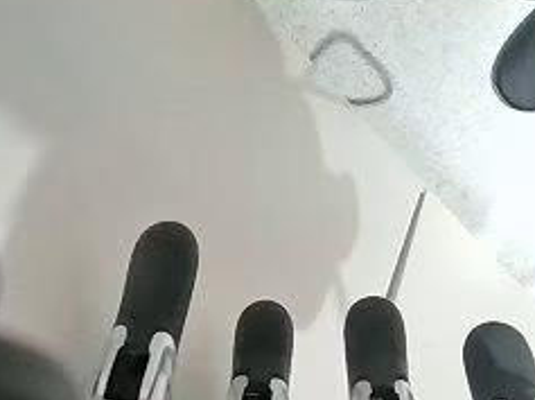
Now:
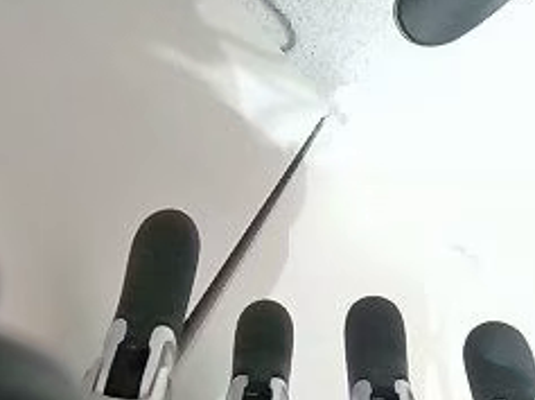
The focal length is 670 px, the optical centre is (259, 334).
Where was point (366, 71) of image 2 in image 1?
[462, 138]
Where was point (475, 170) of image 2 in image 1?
out of view
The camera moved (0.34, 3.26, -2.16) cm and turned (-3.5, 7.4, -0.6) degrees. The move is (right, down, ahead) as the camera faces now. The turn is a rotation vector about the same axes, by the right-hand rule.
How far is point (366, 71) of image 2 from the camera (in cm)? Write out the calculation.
Same point in image 1: (462, 138)
Lens distortion: small
With the camera's turn undone = (462, 138) rotated by (3.5, -7.4, 0.6) degrees = (376, 101)
Disparity in y = 101 − 71 = 30 px
Pixels from centre = 101 − 334 = -233 px
Depth = (focal length × move down − pixels from centre × move ahead) / disparity = (670 × 3.26 − (-233) × (-2.16)) / 30 = (2184.2 − 503.28) / 30 = 1680.92 / 30 = 56.0 cm
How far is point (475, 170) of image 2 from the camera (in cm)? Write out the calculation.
Same point in image 1: out of view, so can't triangulate
Depth by eye ≈ 57.6 cm
